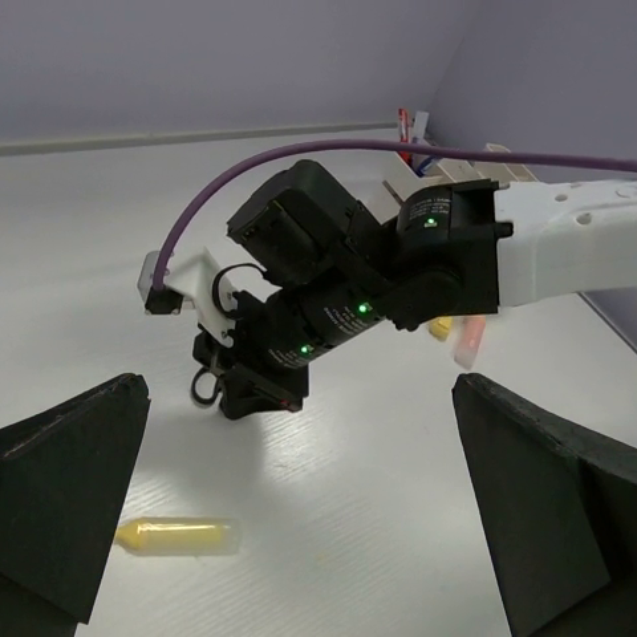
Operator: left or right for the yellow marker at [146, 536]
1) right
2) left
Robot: 2
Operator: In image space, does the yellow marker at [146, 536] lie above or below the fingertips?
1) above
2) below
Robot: 2
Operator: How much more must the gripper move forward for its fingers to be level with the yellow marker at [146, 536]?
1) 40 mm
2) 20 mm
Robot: 1
